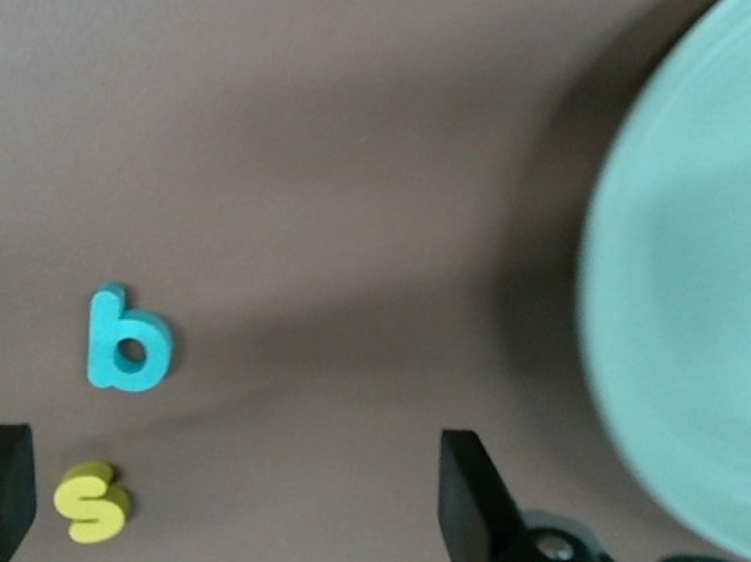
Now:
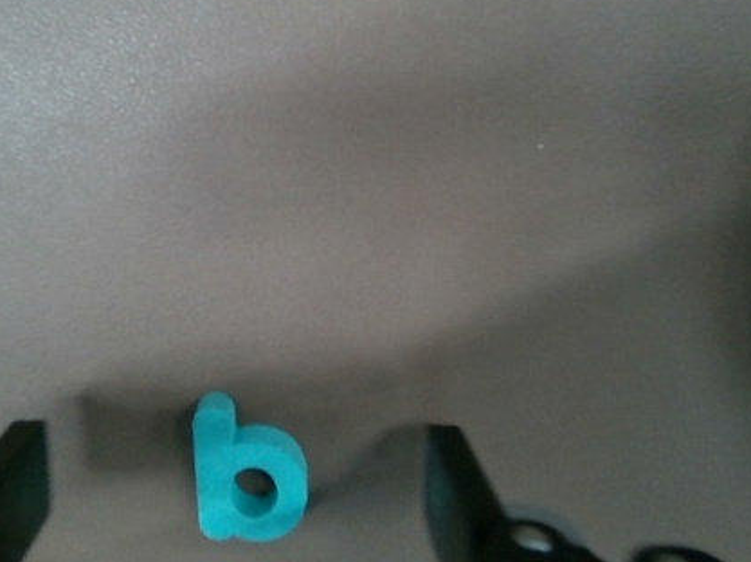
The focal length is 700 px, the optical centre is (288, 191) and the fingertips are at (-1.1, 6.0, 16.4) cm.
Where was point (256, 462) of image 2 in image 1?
[135, 335]
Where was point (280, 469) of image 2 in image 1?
[151, 341]
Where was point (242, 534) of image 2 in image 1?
[118, 384]
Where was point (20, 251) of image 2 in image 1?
out of view
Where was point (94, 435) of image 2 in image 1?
[16, 299]
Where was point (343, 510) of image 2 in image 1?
[192, 376]
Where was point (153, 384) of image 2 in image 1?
[68, 269]
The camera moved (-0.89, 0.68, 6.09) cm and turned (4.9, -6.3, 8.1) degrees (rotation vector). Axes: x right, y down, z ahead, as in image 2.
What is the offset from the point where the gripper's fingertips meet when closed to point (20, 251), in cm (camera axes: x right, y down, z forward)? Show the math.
Same point in image 1: out of view, so can't triangulate
Estimated depth ≈ 15.5 cm
Right of the camera = (x - centre x) * depth / focal length = (20 - 288) * 15.5 / 700 = -5.9 cm
Down from the camera = (y - centre y) * depth / focal length = (251 - 191) * 15.5 / 700 = 1.3 cm
Offset = (right, down, depth) - fingertips = (-5.9, 1.3, 15.5) - (-1.1, 6.0, 16.4) = (-4.8, -4.7, -0.9) cm
Between the fingers? no
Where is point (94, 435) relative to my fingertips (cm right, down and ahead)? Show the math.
Same point in image 1: (16, 299)
Lens distortion: small
Without the rotation = (16, 299) rotated by (-4.9, 6.3, -8.1) degrees = (118, 388)
Parallax in y = 388 - 435 = -47 px
Pixels from centre = 388 - 191 = 197 px
Depth = (focal length * move down - pixels from centre * move ahead) / parallax = (700 * 0.68 - 197 * 6.09) / (-47) = (476 - 1199.73) / (-47) = -723.73 / (-47) = 15.4 cm
Right of the camera = (x - centre x) * depth / focal length = (94 - 288) * 15.4 / 700 = -4.3 cm
Down from the camera = (y - centre y) * depth / focal length = (435 - 191) * 15.4 / 700 = 5.4 cm
Offset = (right, down, depth) - fingertips = (-4.3, 5.4, 15.4) - (-1.1, 6.0, 16.4) = (-3.2, -0.6, -1.0) cm
Between the fingers? maybe
